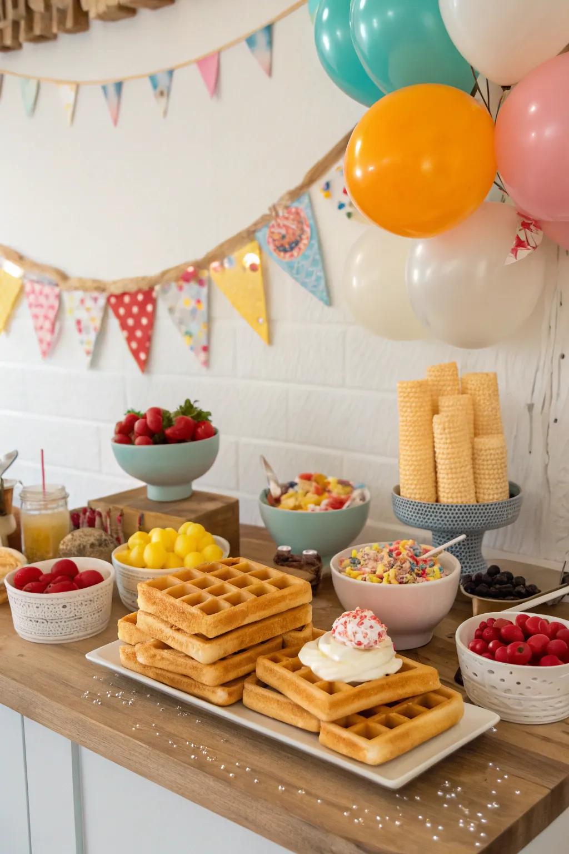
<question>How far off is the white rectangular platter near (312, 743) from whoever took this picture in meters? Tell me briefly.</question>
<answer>It's roughly 1.35 metres from the lens.</answer>
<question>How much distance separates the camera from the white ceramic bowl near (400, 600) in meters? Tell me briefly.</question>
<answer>The white ceramic bowl near (400, 600) sits about 1.55 metres away.</answer>
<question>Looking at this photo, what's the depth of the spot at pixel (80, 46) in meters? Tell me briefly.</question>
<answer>The camera is 2.33 metres from the spot at pixel (80, 46).</answer>
